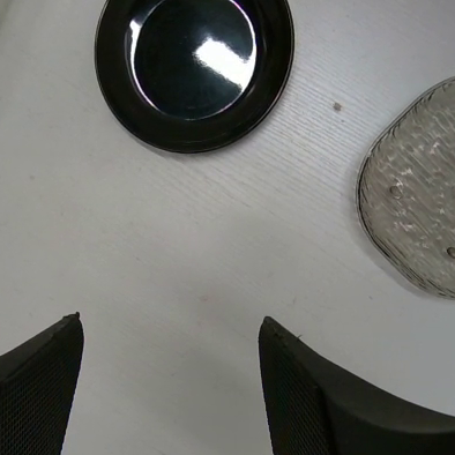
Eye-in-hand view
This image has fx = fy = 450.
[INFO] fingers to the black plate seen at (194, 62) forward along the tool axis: 10.4 in
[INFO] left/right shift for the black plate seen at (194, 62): 0.4 in to the right
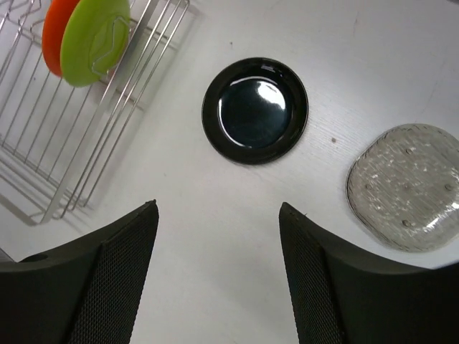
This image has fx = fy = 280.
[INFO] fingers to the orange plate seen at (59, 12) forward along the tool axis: 10.7 in
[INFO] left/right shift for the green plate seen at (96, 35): 6.6 in to the left
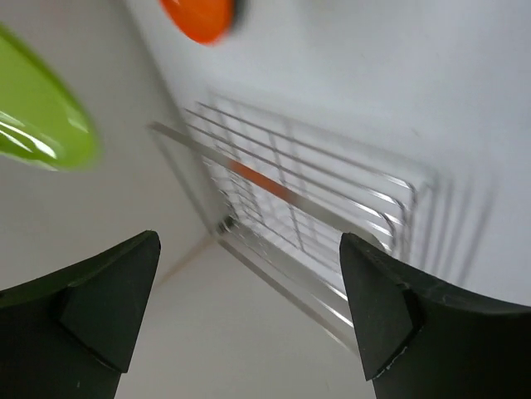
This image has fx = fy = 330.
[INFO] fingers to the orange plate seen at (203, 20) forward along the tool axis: 13.5 in
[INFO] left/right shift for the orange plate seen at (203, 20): 2.6 in to the left
